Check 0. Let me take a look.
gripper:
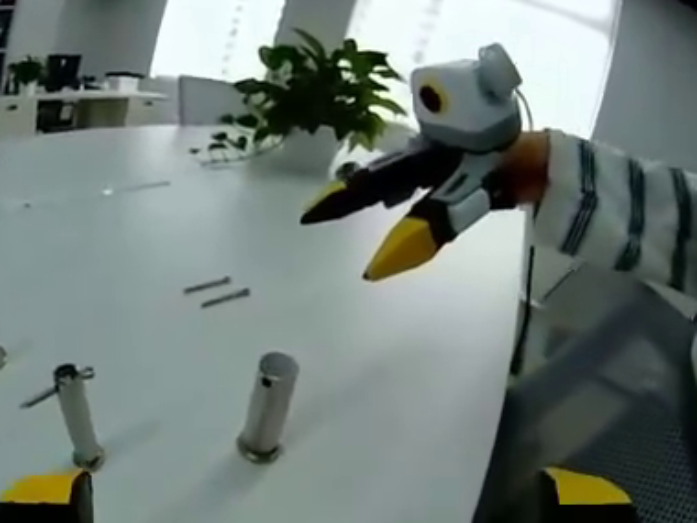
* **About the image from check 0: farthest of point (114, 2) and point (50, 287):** Point (114, 2)
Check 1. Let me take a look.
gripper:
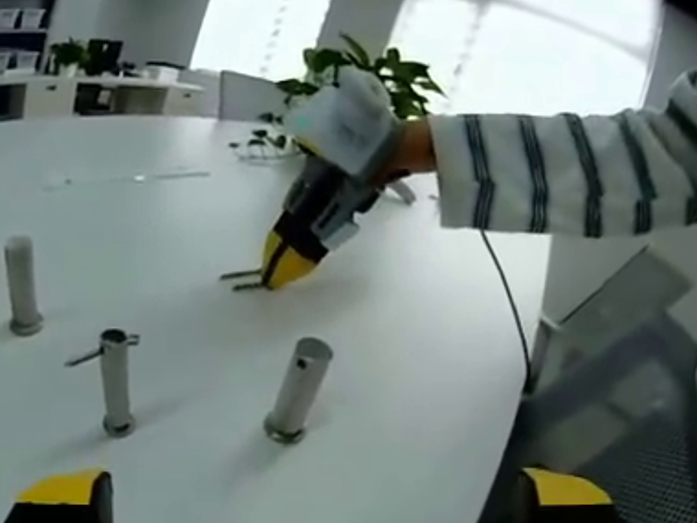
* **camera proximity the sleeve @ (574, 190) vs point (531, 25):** The sleeve @ (574, 190)
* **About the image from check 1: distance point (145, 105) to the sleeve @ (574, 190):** 134.2 inches
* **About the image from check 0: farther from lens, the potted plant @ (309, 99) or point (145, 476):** The potted plant @ (309, 99)
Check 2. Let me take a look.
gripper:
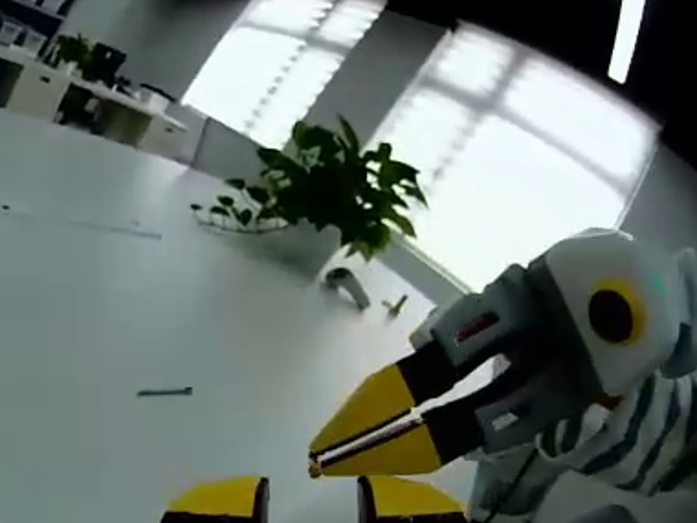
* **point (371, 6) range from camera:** 115.8 inches
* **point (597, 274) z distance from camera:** 5.3 inches
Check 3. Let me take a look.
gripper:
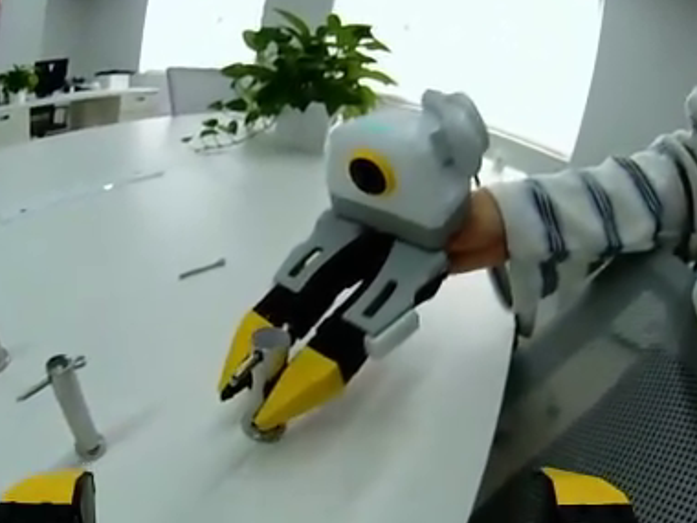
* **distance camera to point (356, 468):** 7.5 inches
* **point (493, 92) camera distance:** 83.3 inches
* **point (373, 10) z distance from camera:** 88.1 inches
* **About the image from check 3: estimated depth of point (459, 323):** 13.9 inches
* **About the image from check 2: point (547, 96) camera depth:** 88.7 inches
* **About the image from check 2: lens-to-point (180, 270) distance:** 19.1 inches
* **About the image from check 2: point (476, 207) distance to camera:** 94.5 inches
